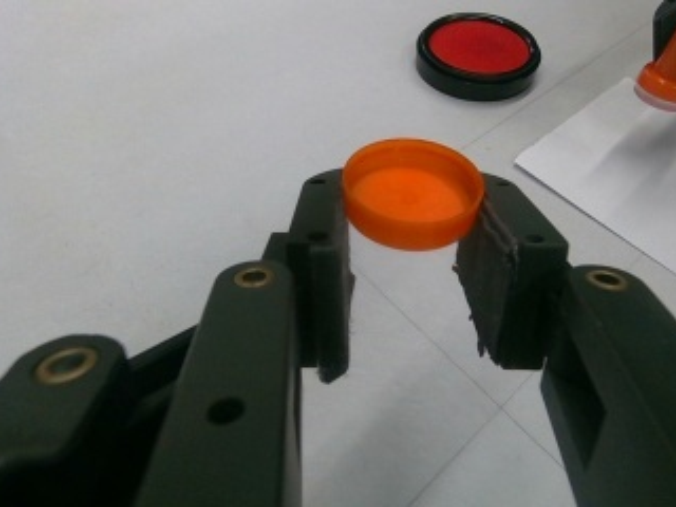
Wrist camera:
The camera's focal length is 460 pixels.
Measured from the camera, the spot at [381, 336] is 165 mm away.
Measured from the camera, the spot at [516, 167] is 211 mm away.
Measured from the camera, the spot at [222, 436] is 51 mm away.
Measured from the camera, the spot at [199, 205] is 204 mm away.
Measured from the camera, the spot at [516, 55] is 243 mm away.
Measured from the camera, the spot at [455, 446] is 142 mm away.
